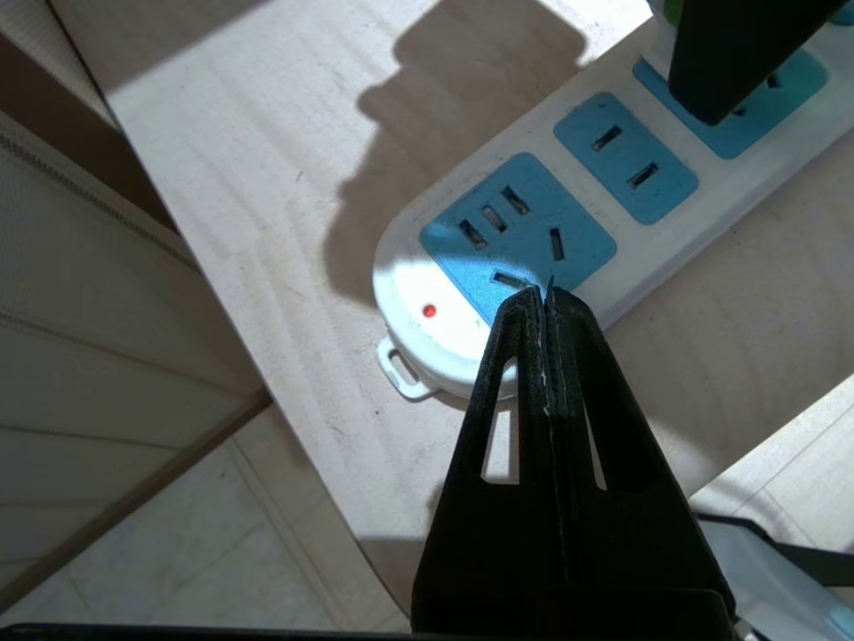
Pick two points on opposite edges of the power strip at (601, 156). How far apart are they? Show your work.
True size ≈ 5.6 cm
Endpoints: (554, 94), (684, 264)
Size in the image = √((684 - 554)² + (264 - 94)²) = 214 px
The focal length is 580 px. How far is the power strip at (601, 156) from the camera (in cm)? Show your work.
Depth = focal length × true size / size in the image = 580 × 5.6 / 214 = 15.2 cm
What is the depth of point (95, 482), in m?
0.75
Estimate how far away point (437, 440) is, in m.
0.16
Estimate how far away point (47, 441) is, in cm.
61.7
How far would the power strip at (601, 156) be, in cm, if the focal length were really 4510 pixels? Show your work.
Depth = focal length × true size / size in the image = 4510 × 5.6 / 214 = 118.0 cm
